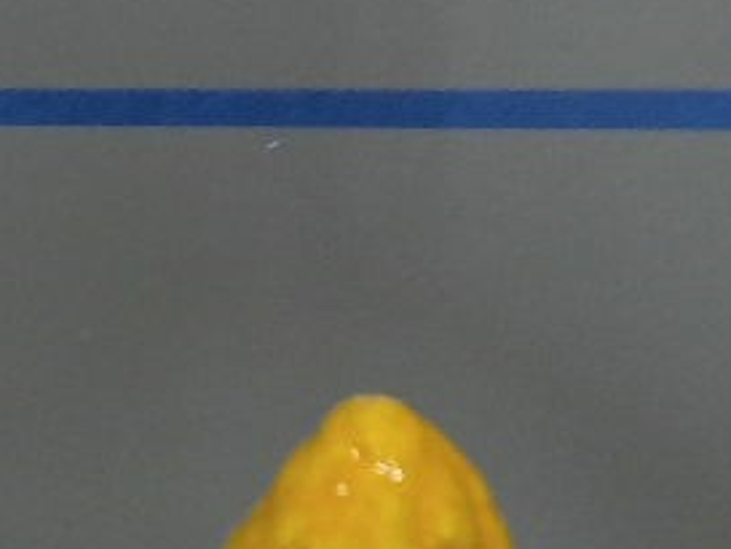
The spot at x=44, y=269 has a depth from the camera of 31.6cm.
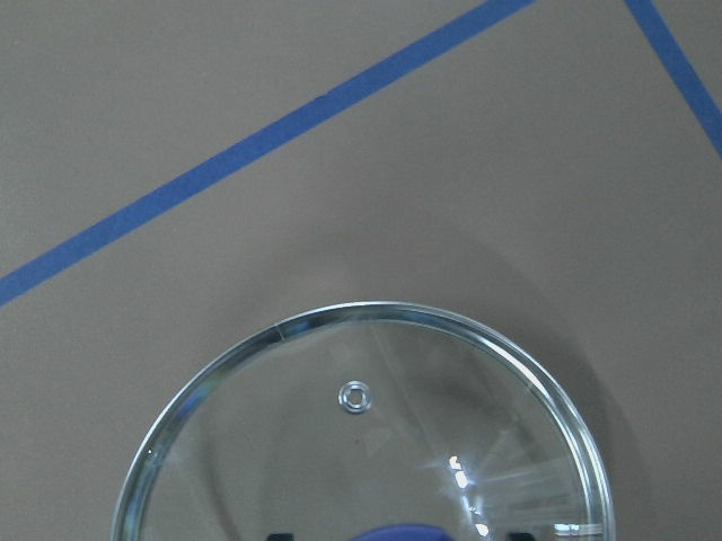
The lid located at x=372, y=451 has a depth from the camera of 20.9cm.
